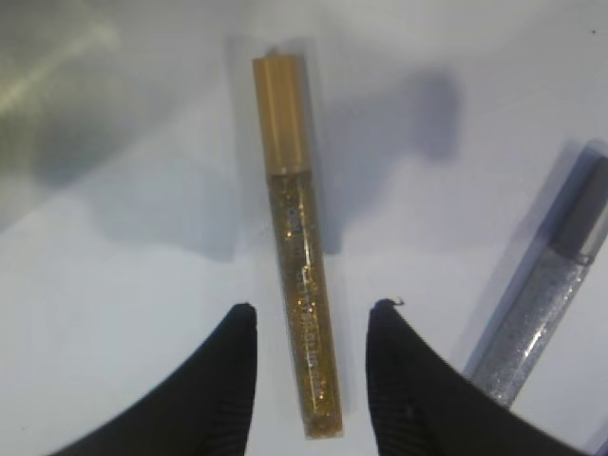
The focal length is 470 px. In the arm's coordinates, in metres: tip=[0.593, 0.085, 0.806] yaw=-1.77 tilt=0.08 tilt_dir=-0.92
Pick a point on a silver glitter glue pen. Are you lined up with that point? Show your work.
Silver glitter glue pen: pixel (516, 347)
Going straight down, the gripper lands at: (305, 277)
Offset right in the picture ≈ 0.074 m
Offset up in the picture ≈ -0.028 m
Picture right, in the arm's axes = (cos(yaw), sin(yaw)) = (cos(-1.77), sin(-1.77)) = (-0.198, -0.980)
Picture up, in the arm's axes = (-sin(yaw), cos(yaw)) = (0.980, -0.198)
Move = offset right × picture right + offset up × picture up = 0.074 × (-0.198, -0.980) + (-0.028) × (0.980, -0.198) = (-0.042, -0.067) m
New position = tip + move = (0.593, 0.085) + (-0.042, -0.067) = (0.551, 0.018) m
Length of the move = √((-0.042)² + (-0.067)²) = 0.079 m
Lined up (within 0.02 m)? 0.079 ≥ 0.02, so no
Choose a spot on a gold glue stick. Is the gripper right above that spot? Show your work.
Gold glue stick: pixel (277, 80)
Going straight down, the gripper lands at: (305, 277)
Offset right in the picture ≈ -0.009 m
Offset up in the picture ≈ 0.063 m
Picture right, in the arm's axes = (cos(yaw), sin(yaw)) = (cos(-1.77), sin(-1.77)) = (-0.198, -0.980)
Picture up, in the arm's axes = (-sin(yaw), cos(yaw)) = (0.980, -0.198)
Move = offset right × picture right + offset up × picture up = -0.009 × (-0.198, -0.980) + 0.063 × (0.980, -0.198) = (0.064, -0.004) m
New position = tip + move = (0.593, 0.085) + (0.064, -0.004) = (0.657, 0.081) m
Length of the move = √(0.064² + (-0.004)²) = 0.064 m
Lined up (within 0.02 m)? 0.064 ≥ 0.02, so no
